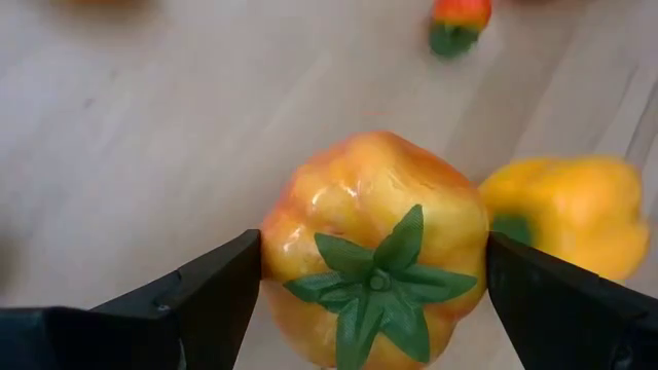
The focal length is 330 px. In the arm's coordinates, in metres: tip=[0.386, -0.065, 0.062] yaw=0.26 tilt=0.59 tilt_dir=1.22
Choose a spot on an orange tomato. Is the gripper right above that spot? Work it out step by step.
Orange tomato: at (372, 244)
Where the gripper would land: (362, 246)
Error right in the picture ≈ -0.007 m, after correcting for the viewing angle (in raw pixels, the point is right of the landing spot)
Error up in the picture ≈ 0.002 m
Picture right, in the arm's axes = (cos(yaw), sin(yaw)) = (cos(0.26), sin(0.26)) = (0.966, 0.257)
Picture up, in the arm's axes = (-sin(yaw), cos(yaw)) = (-0.257, 0.966)
Move = error right * picture right + error up * picture up = -0.007 * (0.966, 0.257) + 0.002 * (-0.257, 0.966) = (-0.007, 0.000) m
New position = tip + move = (0.386, -0.065) + (-0.007, 0.000) = (0.379, -0.065) m
Length of the move = sqrt((-0.007)^2 + 0.000^2) = 0.007 m
Lined up (within 0.02 m)? 0.007 < 0.02, so yes
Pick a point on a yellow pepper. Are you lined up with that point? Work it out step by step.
Yellow pepper: at (576, 211)
Where the gripper would land: (362, 246)
Error right in the picture ≈ 0.103 m
Error up in the picture ≈ 0.014 m
Picture right, in the arm's axes = (cos(yaw), sin(yaw)) = (cos(0.26), sin(0.26)) = (0.966, 0.257)
Picture up, in the arm's axes = (-sin(yaw), cos(yaw)) = (-0.257, 0.966)
Move = error right * picture right + error up * picture up = 0.103 * (0.966, 0.257) + 0.014 * (-0.257, 0.966) = (0.096, 0.040) m
New position = tip + move = (0.386, -0.065) + (0.096, 0.040) = (0.482, -0.025) m
Length of the move = sqrt(0.096^2 + 0.040^2) = 0.104 m
Lined up (within 0.02 m)? 0.104 >= 0.02, so no
